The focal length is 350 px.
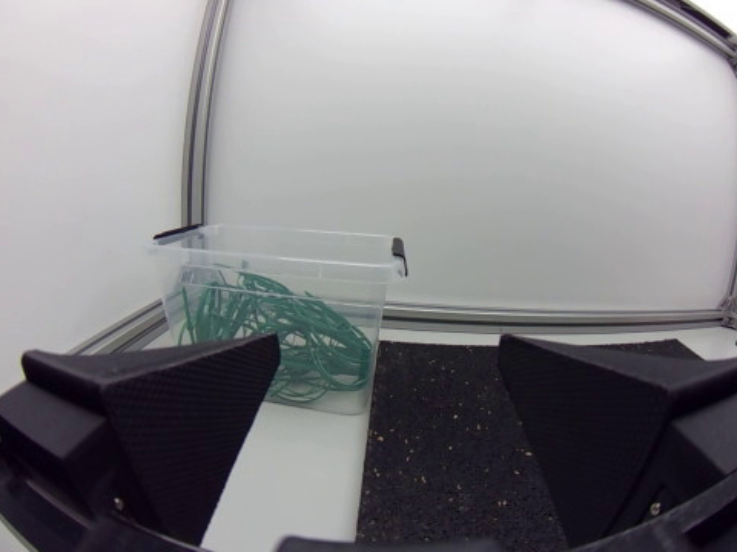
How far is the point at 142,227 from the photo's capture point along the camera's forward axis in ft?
1.556

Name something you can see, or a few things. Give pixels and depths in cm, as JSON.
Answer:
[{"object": "bin", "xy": [280, 307], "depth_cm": 32.2}]

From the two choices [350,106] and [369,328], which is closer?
[369,328]

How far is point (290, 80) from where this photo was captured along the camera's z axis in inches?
21.92

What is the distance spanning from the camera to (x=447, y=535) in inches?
7.77

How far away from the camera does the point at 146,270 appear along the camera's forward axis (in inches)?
19.67

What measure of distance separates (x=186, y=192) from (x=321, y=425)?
1.592ft

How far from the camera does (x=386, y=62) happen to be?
0.536 m

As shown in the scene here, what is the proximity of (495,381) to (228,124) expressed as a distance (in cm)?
63.2

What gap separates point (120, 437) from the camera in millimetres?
41

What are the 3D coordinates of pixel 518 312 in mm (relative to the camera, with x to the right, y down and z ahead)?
(281, 72, 613)

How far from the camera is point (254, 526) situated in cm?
20.5

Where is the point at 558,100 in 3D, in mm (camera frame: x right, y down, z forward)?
(357, -328, 526)

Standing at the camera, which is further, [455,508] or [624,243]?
[624,243]

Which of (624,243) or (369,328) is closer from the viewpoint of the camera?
(369,328)

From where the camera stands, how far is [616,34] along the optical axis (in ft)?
1.516

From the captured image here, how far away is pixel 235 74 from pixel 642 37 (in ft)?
2.925

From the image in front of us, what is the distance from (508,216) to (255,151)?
487 millimetres
